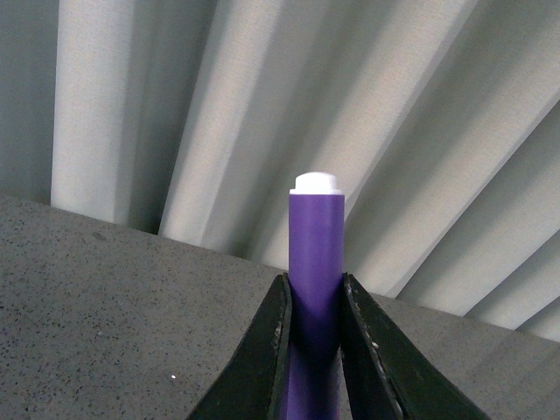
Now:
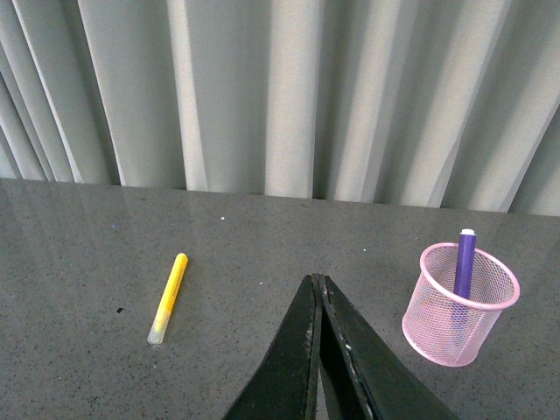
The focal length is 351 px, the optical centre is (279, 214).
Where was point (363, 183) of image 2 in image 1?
[208, 221]
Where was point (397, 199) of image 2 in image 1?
[259, 255]
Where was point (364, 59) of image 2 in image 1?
[236, 13]
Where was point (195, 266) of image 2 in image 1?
out of view
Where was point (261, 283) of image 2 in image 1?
out of view
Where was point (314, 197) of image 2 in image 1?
[133, 223]
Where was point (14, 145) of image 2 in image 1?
out of view
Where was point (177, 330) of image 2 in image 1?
out of view
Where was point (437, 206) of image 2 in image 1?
hidden
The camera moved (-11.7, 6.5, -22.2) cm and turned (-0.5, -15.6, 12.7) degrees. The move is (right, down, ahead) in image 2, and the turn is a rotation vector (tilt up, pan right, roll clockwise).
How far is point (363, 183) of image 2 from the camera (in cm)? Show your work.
Match in image 1: (208, 221)
Lens distortion: small
Without the rotation = (208, 221) rotated by (0.5, 15.6, -12.7) degrees = (307, 223)
Shift in x = 307 - 363 = -56 px
Pixels from centre = 307 - 279 = 28 px
Depth = (focal length * move right - pixels from centre * move ahead) / shift = (351 * (-11.7) - 28 * (-22.2)) / (-56) = (-4106.7 - (-621.6)) / (-56) = -3485.1 / (-56) = 62.2 cm
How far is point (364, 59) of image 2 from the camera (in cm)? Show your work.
Match in image 1: (236, 13)
Lens distortion: small
Without the rotation = (236, 13) rotated by (0.5, 15.6, -12.7) degrees = (288, 15)
Shift in x = 288 - 364 = -76 px
Pixels from centre = 288 - 279 = 9 px
Depth = (focal length * move right - pixels from centre * move ahead) / shift = (351 * (-11.7) - 9 * (-22.2)) / (-76) = (-4106.7 - (-199.8)) / (-76) = -3906.9 / (-76) = 51.4 cm
